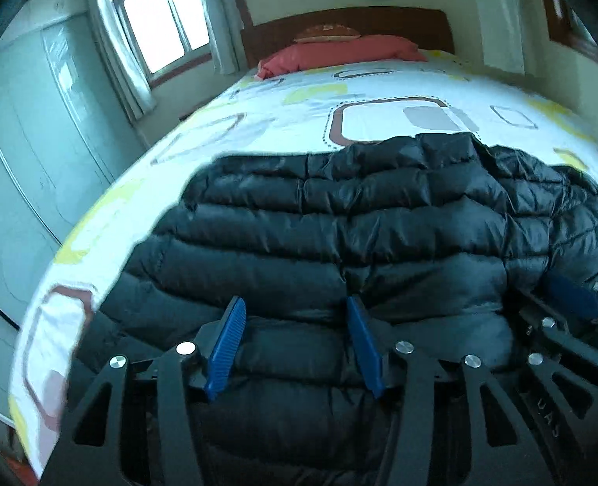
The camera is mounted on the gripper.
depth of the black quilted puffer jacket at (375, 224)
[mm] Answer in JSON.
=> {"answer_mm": 123}
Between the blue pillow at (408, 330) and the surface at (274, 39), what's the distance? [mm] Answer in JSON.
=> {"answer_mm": null}
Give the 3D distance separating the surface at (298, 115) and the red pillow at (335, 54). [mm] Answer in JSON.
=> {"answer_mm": 835}
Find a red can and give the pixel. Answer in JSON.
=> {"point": null}
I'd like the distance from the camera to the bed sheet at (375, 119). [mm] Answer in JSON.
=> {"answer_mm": 349}
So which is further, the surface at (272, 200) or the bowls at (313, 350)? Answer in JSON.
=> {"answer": null}
